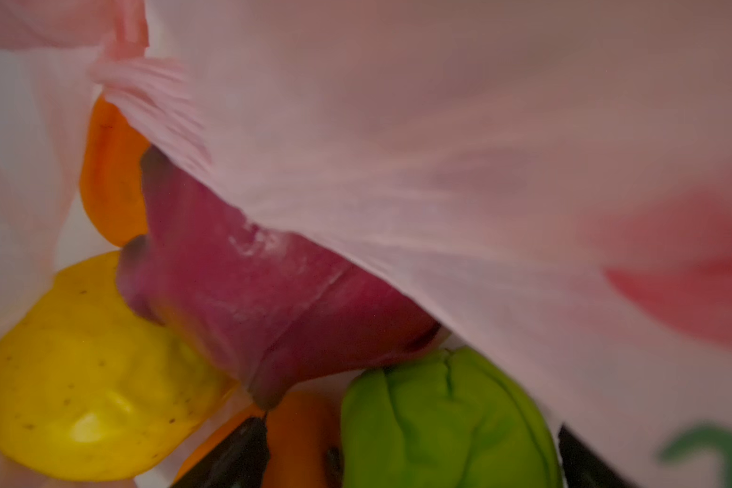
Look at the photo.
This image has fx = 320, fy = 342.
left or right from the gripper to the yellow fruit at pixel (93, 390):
left
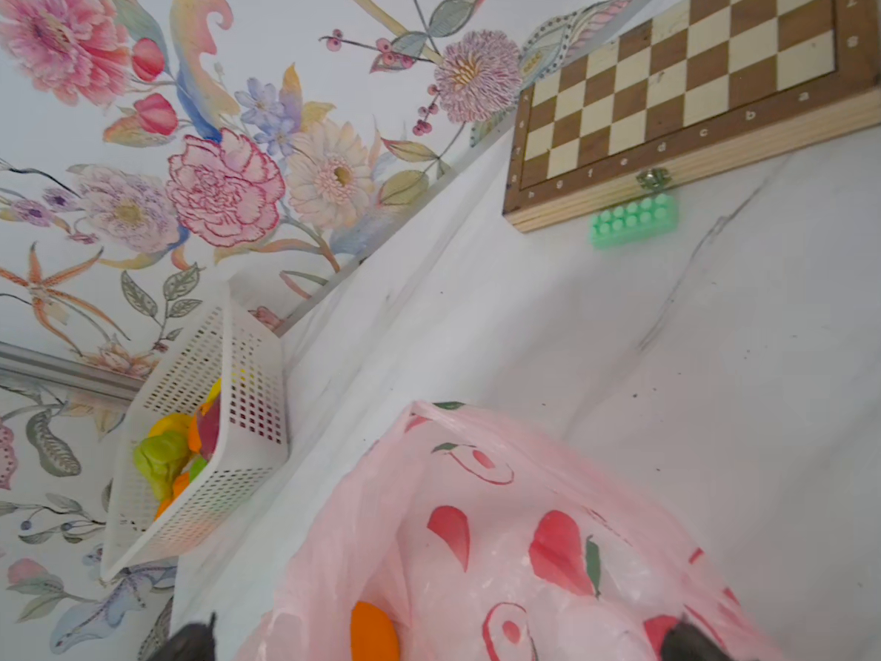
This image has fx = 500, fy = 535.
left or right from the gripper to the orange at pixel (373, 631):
left
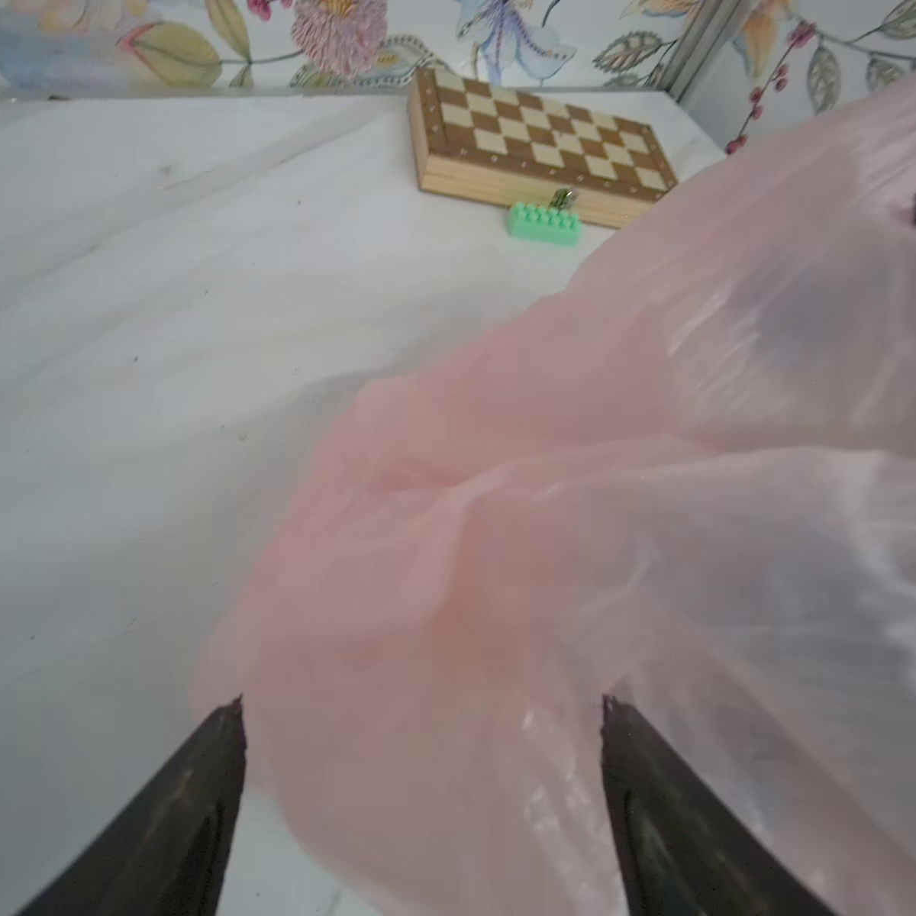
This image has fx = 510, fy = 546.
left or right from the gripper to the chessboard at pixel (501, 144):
right
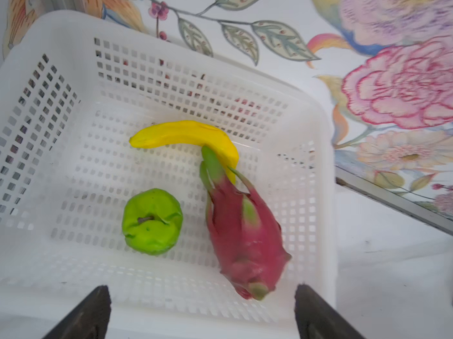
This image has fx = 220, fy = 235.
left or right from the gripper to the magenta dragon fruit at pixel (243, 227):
right
